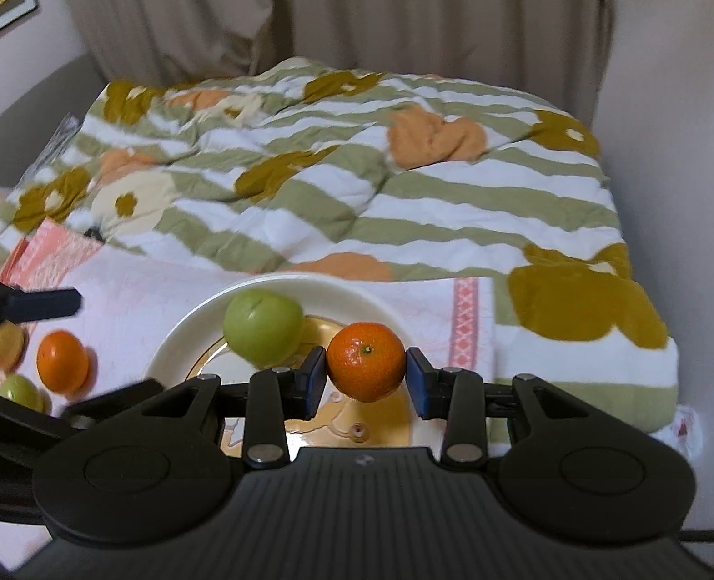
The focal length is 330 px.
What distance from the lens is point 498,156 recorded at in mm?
624

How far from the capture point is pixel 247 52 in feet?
3.27

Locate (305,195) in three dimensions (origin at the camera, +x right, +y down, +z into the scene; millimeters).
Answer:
(-85, -155, 542)

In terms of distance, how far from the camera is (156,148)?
0.77m

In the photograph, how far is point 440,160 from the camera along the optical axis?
2.117ft

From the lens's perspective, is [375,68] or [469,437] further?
[375,68]

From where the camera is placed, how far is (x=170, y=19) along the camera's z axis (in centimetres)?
83.6

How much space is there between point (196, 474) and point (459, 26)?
1.25 metres

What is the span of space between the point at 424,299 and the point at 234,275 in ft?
0.60

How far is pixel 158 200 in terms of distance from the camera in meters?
0.65

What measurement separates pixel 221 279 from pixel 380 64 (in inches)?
43.94

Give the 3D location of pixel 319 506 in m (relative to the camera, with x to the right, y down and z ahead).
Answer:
(-0.006, 0.034, 0.045)

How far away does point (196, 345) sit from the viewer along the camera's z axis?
22.8 cm

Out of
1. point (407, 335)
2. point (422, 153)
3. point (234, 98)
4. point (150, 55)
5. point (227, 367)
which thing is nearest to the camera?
point (407, 335)

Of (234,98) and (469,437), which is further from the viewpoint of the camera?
(234,98)

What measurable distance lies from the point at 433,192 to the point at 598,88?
2.577 ft

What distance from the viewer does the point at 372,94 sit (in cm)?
82.5

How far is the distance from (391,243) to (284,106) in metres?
0.63

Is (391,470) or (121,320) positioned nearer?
(391,470)

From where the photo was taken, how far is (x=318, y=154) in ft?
2.22

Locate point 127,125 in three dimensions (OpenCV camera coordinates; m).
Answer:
(-0.730, -0.506, 0.796)

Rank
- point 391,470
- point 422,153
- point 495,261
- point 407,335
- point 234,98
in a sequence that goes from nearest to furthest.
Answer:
point 391,470, point 407,335, point 495,261, point 422,153, point 234,98

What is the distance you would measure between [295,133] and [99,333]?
0.65m
